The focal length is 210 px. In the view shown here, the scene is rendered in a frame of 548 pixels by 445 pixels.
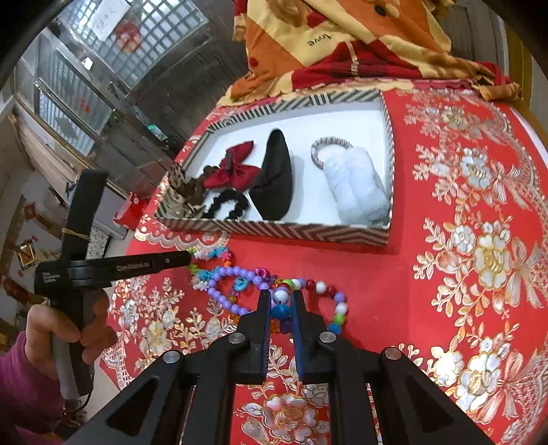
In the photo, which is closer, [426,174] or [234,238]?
[426,174]

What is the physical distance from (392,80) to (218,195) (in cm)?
38.5

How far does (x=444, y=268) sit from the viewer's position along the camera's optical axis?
0.451 ft

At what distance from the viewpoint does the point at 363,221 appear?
0.16m

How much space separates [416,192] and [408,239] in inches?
2.20

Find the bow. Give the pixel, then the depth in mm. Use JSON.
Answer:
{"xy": [236, 168], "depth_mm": 284}

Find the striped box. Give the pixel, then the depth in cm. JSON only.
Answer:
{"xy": [274, 229], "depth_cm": 20.0}

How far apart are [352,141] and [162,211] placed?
306mm

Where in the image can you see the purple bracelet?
[236, 281]

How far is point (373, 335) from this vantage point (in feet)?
0.47

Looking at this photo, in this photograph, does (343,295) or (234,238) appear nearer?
(343,295)

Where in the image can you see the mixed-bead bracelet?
(322, 291)

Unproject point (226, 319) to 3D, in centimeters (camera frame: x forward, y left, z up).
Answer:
(20.7, 5.2, -8.0)

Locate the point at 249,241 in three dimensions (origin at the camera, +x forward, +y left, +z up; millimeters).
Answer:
(238, 30, 2)

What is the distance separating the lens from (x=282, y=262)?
0.686ft

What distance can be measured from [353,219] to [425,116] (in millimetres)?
227

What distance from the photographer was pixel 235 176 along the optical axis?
0.28 meters

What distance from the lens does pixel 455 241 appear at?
14.0 centimetres

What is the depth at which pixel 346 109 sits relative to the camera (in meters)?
0.26

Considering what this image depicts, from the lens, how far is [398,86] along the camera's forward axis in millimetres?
254

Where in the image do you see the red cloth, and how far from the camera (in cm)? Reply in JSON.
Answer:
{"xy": [445, 171], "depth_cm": 16.7}

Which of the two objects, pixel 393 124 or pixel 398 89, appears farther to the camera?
pixel 398 89
